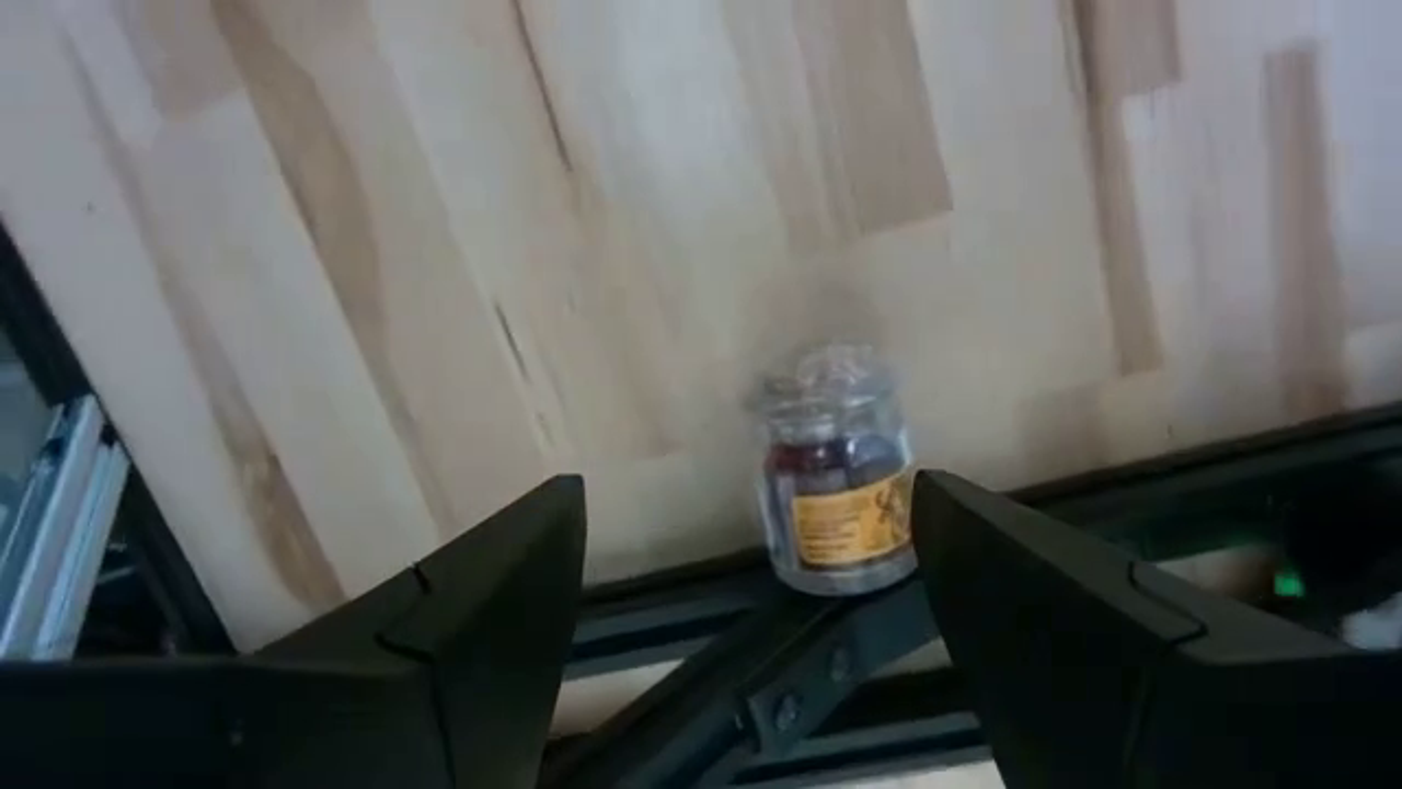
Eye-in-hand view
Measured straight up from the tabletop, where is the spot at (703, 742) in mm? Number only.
71
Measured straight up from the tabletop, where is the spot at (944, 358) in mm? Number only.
0
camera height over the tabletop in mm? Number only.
196
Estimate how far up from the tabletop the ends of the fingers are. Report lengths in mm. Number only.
97
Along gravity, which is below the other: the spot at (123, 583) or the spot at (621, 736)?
spot at (123, 583)
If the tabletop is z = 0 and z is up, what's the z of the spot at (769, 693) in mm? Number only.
61
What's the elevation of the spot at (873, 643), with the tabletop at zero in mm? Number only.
43
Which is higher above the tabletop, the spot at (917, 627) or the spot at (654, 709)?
spot at (654, 709)
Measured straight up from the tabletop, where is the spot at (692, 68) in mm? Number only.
0
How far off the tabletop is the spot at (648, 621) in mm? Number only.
18
